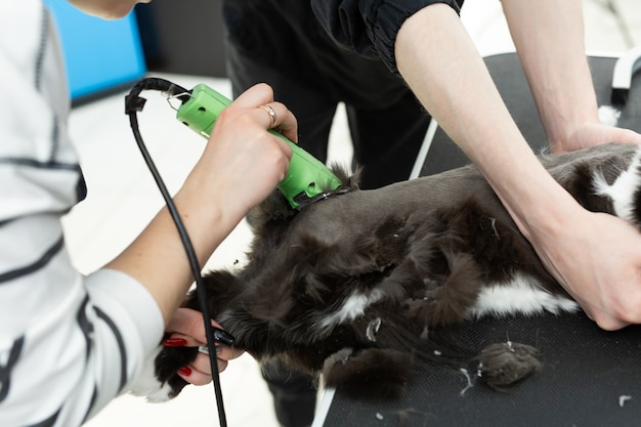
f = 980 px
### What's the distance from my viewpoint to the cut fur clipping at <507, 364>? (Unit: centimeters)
93.7 centimeters

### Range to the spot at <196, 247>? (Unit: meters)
0.890 meters

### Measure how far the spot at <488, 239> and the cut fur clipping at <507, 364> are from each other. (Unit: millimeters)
136 millimeters

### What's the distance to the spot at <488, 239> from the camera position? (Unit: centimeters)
100.6 centimeters

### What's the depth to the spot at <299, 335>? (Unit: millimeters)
994 millimeters

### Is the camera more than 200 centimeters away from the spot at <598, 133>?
no

